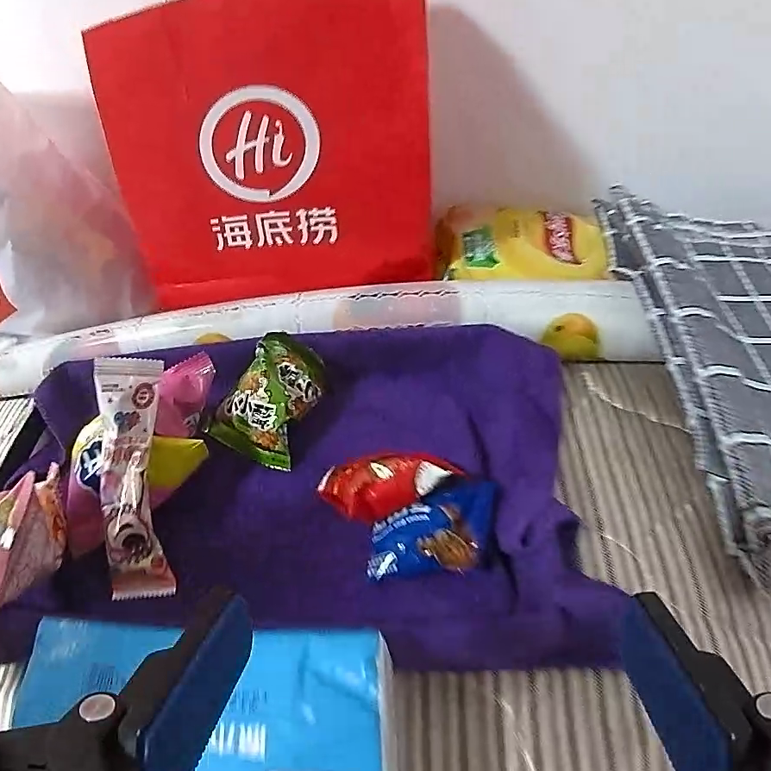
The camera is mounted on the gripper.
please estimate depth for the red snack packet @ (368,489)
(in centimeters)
25
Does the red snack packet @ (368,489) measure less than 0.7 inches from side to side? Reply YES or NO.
NO
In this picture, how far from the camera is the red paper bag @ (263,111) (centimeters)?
27
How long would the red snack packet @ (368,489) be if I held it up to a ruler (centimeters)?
5
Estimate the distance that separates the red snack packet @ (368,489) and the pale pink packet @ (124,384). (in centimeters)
13
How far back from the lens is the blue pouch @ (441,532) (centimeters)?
25
